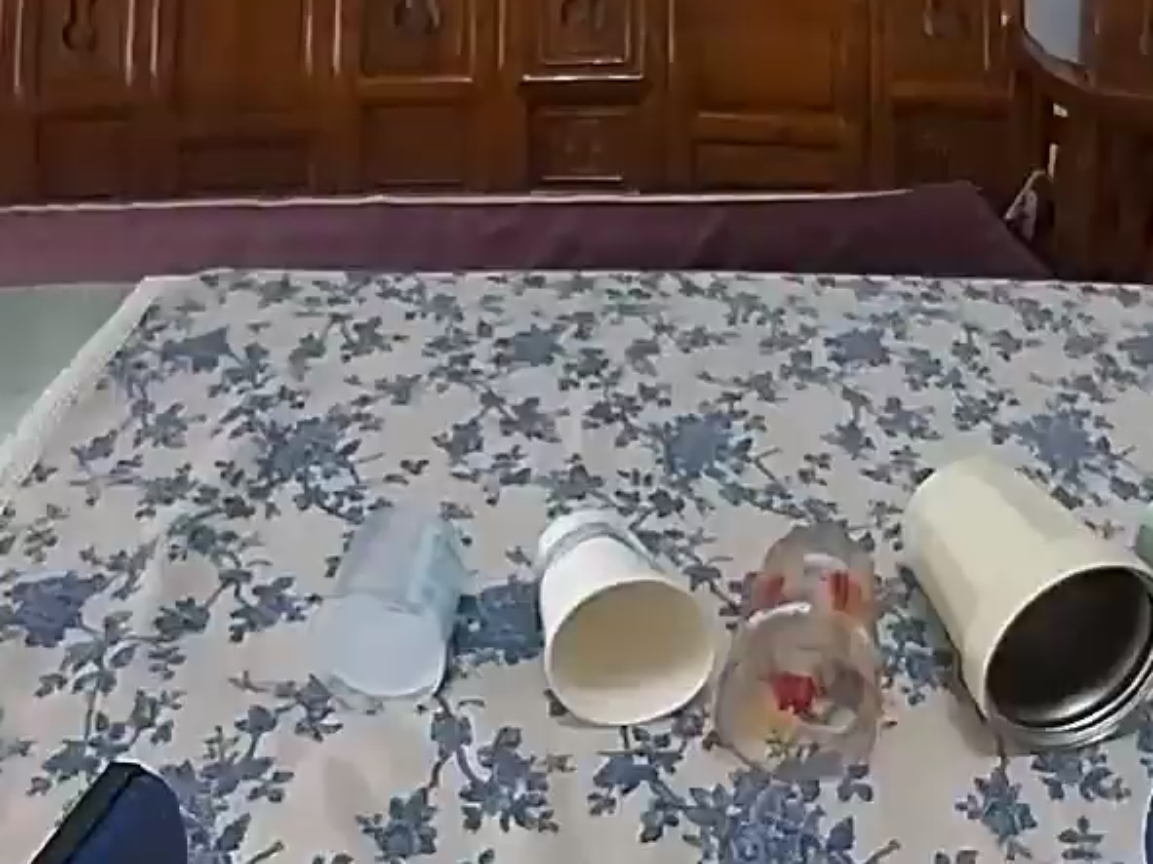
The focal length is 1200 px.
Prompt: Suppose a calibration error shifted a marker from the translucent blue plastic cup seen at 391,605 to the white paper cup seen at 617,642. In which direction is the shift, right or left?
Response: Right

Prompt: With x increasing to the right across the image, is the x-coordinate of the white paper cup seen at 617,642 less than that of the translucent blue plastic cup seen at 391,605?
Response: No

